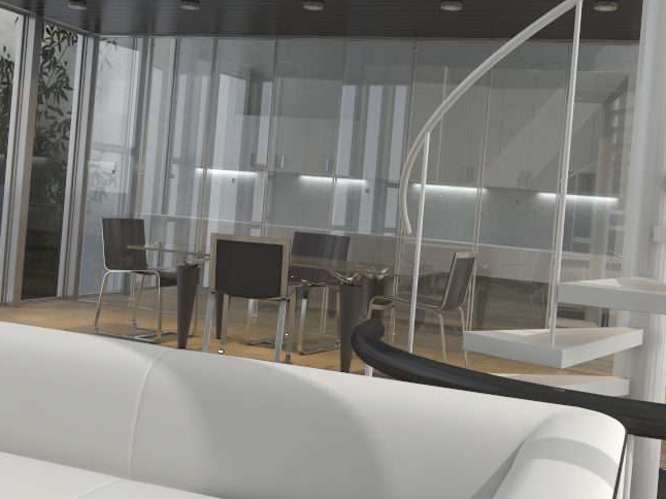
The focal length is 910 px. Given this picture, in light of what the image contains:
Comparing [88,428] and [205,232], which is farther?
[205,232]

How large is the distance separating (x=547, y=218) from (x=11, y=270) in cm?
481

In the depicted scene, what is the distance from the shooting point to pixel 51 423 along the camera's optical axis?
8.78 ft

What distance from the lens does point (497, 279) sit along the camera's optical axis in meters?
7.81

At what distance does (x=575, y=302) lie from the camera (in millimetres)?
2774

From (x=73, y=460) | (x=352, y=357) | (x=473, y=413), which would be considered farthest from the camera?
(x=352, y=357)

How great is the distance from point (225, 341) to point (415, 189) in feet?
7.47

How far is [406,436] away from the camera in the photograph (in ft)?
7.68

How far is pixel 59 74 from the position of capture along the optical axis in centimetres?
884

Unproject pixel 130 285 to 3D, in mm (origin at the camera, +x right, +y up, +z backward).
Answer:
(-1991, -347, -8995)

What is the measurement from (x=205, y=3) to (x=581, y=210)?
349 cm

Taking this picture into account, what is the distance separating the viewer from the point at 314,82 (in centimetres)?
834

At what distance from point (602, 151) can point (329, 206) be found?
243 centimetres

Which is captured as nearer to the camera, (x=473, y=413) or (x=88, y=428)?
(x=473, y=413)

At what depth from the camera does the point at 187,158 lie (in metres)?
8.80

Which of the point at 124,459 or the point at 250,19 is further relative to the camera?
the point at 250,19

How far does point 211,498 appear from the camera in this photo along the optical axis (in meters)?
2.44

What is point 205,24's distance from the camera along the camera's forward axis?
8.10 metres

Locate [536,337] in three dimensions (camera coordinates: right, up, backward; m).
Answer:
(0.67, -0.29, -3.02)

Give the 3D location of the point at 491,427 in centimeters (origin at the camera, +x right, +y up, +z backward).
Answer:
(39, -44, -229)

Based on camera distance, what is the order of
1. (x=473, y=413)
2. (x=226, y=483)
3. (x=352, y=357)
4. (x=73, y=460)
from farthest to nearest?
(x=352, y=357) > (x=73, y=460) > (x=226, y=483) > (x=473, y=413)

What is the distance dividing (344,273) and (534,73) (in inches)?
94.9

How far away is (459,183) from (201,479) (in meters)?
5.71
